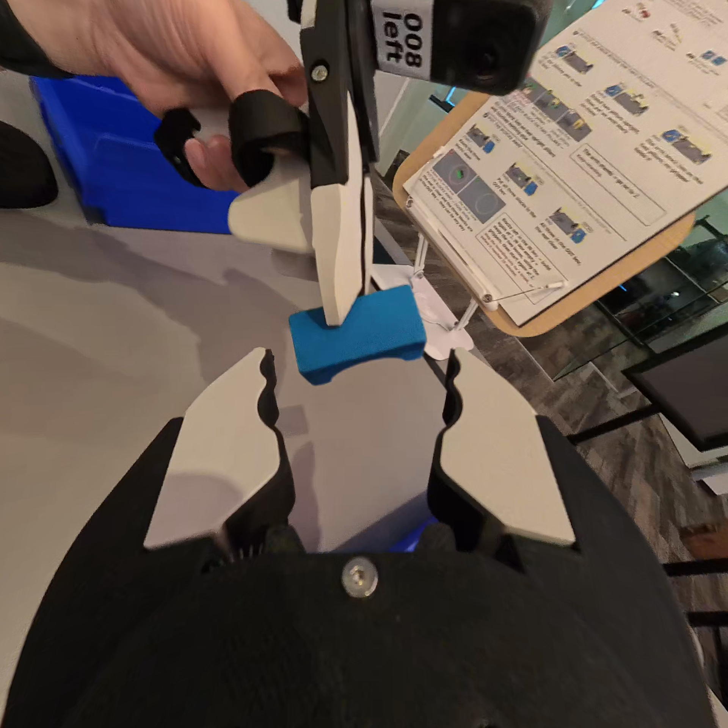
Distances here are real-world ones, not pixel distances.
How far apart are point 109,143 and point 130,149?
0.015 meters

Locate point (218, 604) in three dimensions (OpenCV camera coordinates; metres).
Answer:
(-0.022, 0.037, 0.047)

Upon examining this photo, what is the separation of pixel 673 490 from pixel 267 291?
370.6cm

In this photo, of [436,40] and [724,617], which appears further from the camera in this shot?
[724,617]

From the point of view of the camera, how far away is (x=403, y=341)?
0.462ft

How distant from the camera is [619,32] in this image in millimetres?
375

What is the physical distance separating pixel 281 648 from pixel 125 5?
0.220 m

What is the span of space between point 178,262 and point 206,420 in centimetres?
34.7

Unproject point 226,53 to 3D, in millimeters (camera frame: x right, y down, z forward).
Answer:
(-57, -128, 126)

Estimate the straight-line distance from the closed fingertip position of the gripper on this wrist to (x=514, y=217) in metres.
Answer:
0.382

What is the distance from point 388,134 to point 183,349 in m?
3.800

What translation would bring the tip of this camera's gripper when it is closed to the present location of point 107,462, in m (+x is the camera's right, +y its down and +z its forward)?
(-0.186, 0.079, 0.078)

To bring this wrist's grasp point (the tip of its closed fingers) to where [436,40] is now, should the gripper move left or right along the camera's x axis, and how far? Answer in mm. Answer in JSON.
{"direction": "right", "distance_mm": 36}

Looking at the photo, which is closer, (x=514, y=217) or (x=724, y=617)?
(x=514, y=217)

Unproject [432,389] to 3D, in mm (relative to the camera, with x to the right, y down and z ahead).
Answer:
(106, 39, 468)

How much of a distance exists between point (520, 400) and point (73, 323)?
0.346m

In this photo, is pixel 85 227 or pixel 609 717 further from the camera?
pixel 85 227

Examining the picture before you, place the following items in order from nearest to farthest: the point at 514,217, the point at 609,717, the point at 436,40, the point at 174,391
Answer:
the point at 609,717
the point at 436,40
the point at 174,391
the point at 514,217

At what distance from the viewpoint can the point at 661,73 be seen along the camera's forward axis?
35.6 cm

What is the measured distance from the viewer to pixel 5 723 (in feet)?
0.130

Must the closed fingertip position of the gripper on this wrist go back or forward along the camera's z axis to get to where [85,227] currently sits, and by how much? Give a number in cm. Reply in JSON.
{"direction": "forward", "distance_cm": 17.6}

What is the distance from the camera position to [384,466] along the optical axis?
34.4cm

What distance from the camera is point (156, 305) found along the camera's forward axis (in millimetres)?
312

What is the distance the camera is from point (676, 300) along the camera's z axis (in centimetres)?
477.6

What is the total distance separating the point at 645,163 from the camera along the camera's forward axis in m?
0.349

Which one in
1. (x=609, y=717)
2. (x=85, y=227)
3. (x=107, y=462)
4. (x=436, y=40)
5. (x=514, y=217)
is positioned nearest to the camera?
(x=609, y=717)

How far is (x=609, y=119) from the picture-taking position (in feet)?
1.199
